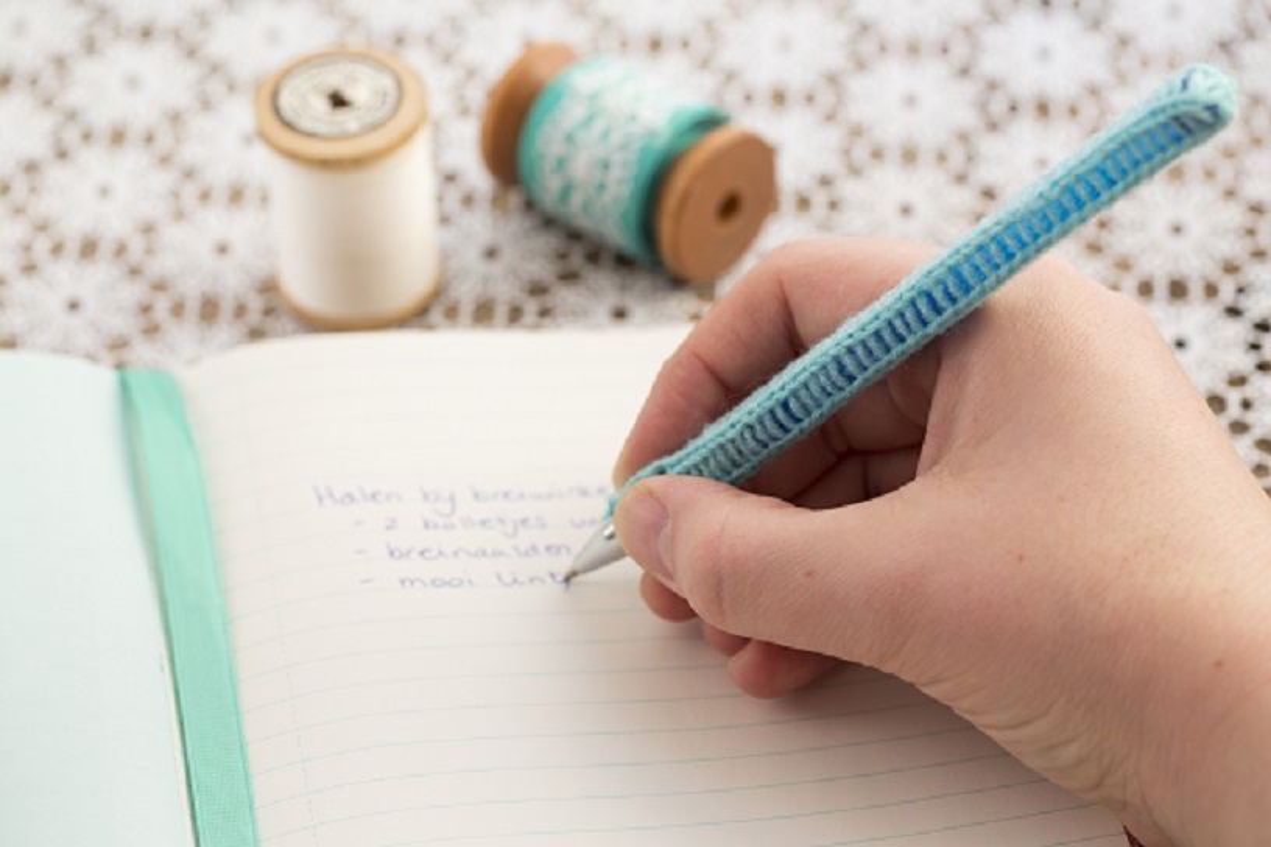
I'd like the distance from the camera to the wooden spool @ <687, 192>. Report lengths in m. 0.515 metres
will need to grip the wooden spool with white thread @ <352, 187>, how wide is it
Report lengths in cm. 3.5 centimetres
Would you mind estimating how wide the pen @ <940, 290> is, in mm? 10 millimetres
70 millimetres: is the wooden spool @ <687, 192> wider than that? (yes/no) no
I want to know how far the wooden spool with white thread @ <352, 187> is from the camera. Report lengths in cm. 49.7 centimetres
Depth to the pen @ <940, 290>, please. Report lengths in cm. 38.8 centimetres
